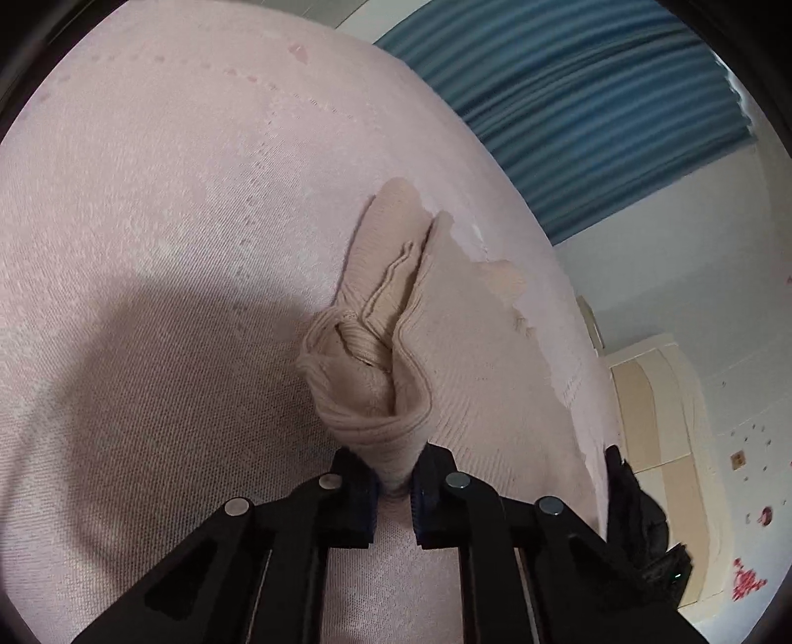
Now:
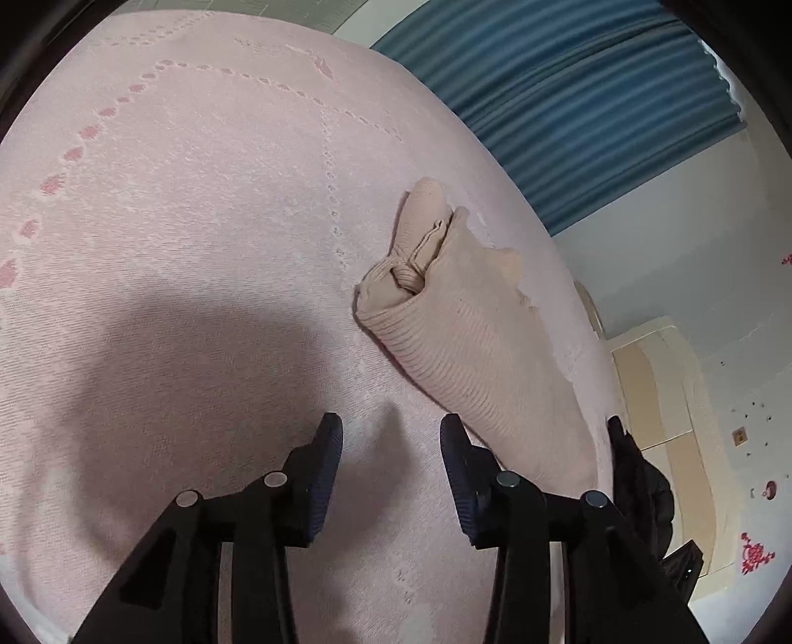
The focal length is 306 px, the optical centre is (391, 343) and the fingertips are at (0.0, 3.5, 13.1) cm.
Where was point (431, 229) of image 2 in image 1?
[398, 257]
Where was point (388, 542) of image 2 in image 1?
out of view
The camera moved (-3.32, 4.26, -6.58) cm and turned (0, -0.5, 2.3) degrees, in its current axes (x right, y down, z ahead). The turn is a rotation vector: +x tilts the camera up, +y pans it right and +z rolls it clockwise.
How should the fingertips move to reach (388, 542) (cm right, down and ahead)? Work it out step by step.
Match in image 1: out of view, so can't triangulate
Depth ≈ 11.5 cm
Right of the camera ≈ -0.1 cm
Down from the camera ≈ 8.8 cm
Offset = (right, down, depth) − fingertips = (-0.1, 8.8, 11.5) − (0.0, 3.5, 13.1) = (-0.1, 5.3, -1.6) cm
Between the fingers? no
